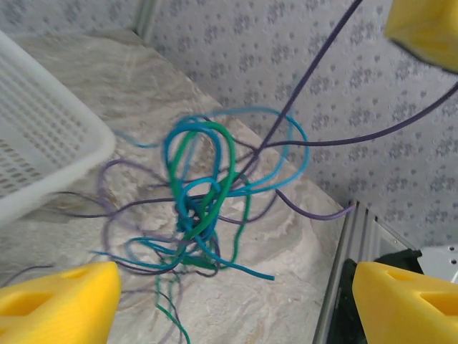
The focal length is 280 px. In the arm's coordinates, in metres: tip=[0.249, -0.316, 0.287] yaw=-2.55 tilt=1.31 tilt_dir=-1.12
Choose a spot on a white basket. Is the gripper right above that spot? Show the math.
White basket: pixel (53, 139)
Going straight down, the gripper lands: below the picture
Gap right in the picture ≈ -0.151 m
Gap up in the picture ≈ 0.239 m
Picture right, in the arm's axes = (cos(yaw), sin(yaw)) = (cos(-2.55), sin(-2.55)) = (-0.830, -0.558)
Picture up, in the arm's axes = (-sin(yaw), cos(yaw)) = (0.558, -0.830)
Move = gap right × picture right + gap up × picture up = -0.151 × (-0.830, -0.558) + 0.239 × (0.558, -0.830) = (0.259, -0.114) m
Target = tip + move = (0.249, -0.316) + (0.259, -0.114) = (0.508, -0.430) m
Length of the move = √(0.259² + (-0.114)²) = 0.283 m
Lined up (within 0.02 m)? 0.283 ≥ 0.02, so no
